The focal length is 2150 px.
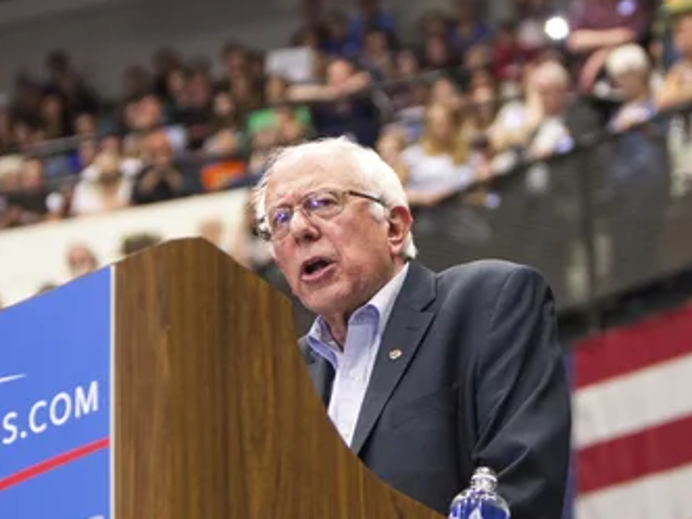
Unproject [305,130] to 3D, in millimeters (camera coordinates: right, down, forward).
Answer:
(-238, -758, 12654)

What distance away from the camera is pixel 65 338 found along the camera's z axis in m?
2.67

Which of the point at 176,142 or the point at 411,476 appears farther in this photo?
the point at 176,142

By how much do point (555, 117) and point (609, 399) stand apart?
1.88 metres

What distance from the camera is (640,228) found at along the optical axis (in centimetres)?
942

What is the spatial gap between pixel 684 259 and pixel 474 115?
2.59 metres

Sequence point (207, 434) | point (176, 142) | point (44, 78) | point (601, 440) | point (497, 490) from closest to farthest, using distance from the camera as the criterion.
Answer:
point (207, 434) < point (497, 490) < point (601, 440) < point (176, 142) < point (44, 78)

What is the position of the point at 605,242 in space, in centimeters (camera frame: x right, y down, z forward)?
(115, -7, 955)

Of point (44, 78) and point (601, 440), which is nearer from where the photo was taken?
point (601, 440)

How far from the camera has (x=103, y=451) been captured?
257cm

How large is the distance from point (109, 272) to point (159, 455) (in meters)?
0.26

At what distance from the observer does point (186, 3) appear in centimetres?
1915

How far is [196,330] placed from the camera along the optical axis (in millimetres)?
2613

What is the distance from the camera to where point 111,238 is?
39.6 ft

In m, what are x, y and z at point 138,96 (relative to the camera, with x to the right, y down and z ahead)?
(-1.55, -1.21, 16.15)

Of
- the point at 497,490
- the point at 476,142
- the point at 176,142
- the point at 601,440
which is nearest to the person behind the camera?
the point at 497,490

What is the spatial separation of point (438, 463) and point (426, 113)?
8075 millimetres

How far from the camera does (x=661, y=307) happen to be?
9340 millimetres

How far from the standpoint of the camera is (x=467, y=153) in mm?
11169

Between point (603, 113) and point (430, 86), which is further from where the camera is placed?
point (430, 86)

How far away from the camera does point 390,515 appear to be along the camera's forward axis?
2798 millimetres

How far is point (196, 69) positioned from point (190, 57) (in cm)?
262

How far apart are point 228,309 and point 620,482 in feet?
21.9
